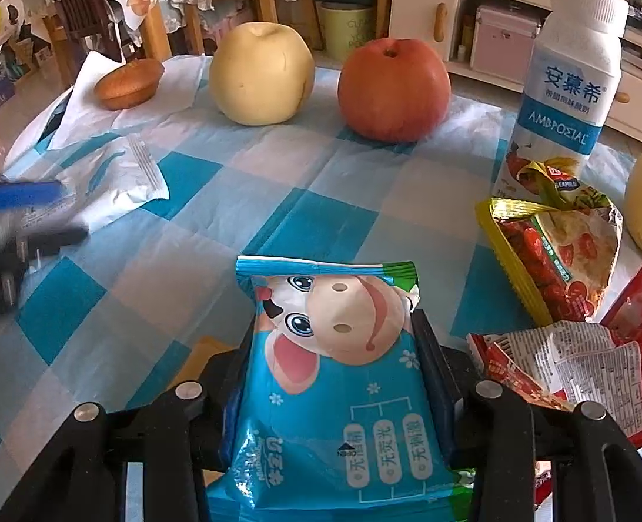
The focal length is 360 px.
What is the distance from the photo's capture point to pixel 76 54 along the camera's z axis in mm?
1139

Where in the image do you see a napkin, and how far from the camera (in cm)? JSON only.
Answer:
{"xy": [82, 103], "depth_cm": 31.5}

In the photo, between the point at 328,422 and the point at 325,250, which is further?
the point at 325,250

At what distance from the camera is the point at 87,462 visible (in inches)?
2.01

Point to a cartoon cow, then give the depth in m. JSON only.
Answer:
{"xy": [347, 316], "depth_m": 0.110}

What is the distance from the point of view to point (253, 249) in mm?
188

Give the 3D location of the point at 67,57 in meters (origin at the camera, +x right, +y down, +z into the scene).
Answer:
(-1.458, -1.096, 1.415)

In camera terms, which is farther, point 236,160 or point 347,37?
point 347,37

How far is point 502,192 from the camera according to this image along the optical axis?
19.4 cm

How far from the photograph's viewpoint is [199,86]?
0.321 m

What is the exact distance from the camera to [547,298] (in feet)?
0.436

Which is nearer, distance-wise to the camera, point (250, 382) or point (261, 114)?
point (250, 382)

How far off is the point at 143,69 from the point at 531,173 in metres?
0.356

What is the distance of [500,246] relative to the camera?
0.141 meters

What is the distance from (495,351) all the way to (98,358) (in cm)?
18.2

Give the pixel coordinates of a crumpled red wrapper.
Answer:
[639, 362]

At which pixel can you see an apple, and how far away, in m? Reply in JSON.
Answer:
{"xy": [391, 87], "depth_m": 0.196}

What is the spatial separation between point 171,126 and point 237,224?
145mm

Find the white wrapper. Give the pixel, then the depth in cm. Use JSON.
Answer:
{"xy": [121, 181], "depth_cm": 20.1}

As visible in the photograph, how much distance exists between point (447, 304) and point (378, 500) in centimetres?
10.9

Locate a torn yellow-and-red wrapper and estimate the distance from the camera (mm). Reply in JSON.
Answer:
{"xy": [555, 246], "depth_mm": 138}

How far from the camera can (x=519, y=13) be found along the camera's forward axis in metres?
0.828

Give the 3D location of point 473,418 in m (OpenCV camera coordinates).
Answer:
(0.034, 0.036, 0.071)
